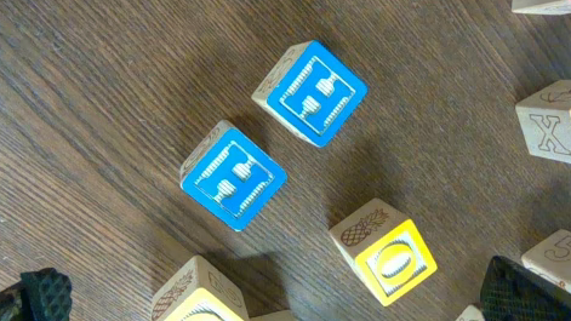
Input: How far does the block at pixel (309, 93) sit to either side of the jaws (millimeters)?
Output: 18 millimeters right
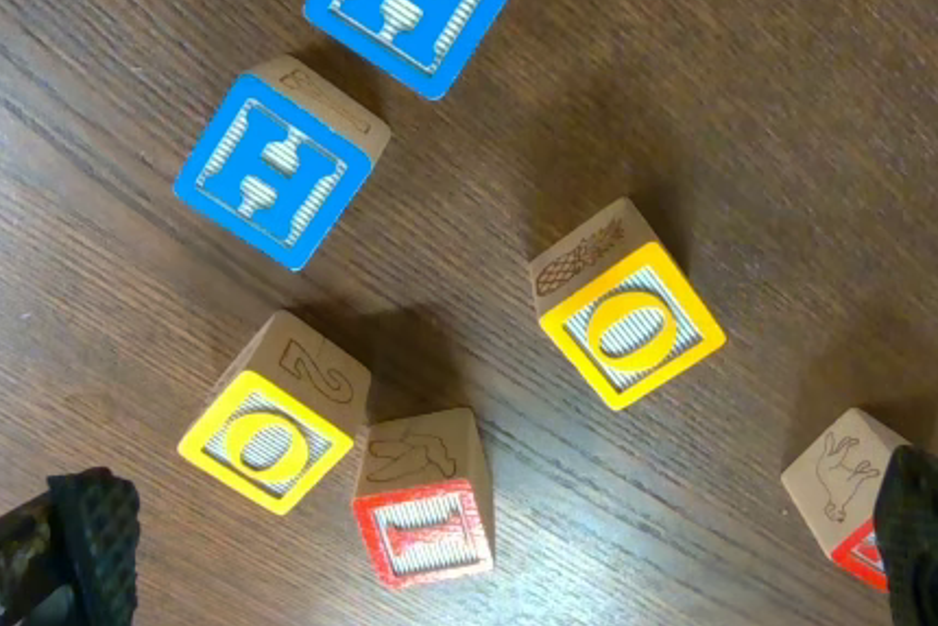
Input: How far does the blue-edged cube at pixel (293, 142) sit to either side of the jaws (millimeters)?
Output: 36 millimeters left
